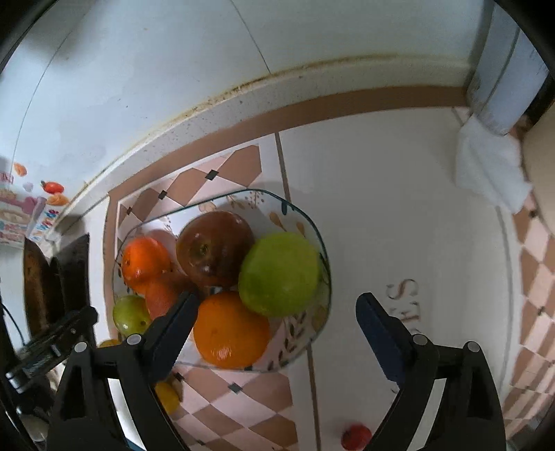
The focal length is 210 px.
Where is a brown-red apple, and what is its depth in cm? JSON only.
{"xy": [215, 253], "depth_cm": 14.4}
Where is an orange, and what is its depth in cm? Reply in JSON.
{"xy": [231, 331], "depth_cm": 13.5}
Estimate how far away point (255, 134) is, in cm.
22.7
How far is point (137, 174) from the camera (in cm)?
28.6
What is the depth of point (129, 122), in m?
0.196
